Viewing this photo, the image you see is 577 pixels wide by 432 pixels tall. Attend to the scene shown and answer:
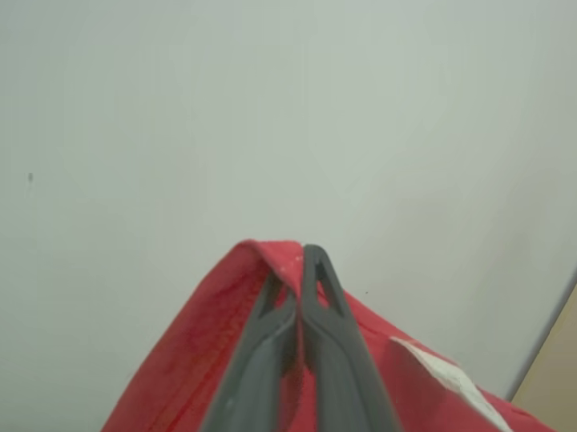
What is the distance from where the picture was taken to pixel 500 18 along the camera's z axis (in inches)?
29.55

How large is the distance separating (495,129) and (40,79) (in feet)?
2.691

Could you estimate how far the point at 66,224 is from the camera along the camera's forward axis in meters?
0.442

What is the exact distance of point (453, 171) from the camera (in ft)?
2.612

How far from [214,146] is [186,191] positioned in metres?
0.069

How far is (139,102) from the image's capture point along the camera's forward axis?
45.5cm

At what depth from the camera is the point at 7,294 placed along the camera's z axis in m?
0.426

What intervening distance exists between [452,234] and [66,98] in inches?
29.85

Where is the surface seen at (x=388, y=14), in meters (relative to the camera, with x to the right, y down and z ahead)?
(0.153, -0.310, 0.609)

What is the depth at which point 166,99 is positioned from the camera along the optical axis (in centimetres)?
46.9

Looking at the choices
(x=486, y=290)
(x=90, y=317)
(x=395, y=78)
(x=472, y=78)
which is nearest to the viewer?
(x=90, y=317)

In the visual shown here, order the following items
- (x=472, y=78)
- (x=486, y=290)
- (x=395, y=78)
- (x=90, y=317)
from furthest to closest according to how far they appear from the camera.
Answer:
(x=486, y=290) > (x=472, y=78) > (x=395, y=78) > (x=90, y=317)

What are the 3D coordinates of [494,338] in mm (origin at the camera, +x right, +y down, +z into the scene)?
(556, 330, 1000)

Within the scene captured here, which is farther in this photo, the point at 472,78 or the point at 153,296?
the point at 472,78

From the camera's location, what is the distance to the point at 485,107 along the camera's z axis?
31.32 inches

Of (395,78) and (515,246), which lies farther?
(515,246)

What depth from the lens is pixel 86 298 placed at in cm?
47.5

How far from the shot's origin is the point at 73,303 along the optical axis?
467 mm

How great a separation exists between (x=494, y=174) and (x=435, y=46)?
1.148ft

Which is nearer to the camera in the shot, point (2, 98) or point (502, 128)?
point (2, 98)

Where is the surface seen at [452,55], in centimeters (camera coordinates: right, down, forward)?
(29.5, -28.9, 70.8)

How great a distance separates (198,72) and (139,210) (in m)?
0.184

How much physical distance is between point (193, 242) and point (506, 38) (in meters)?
0.723
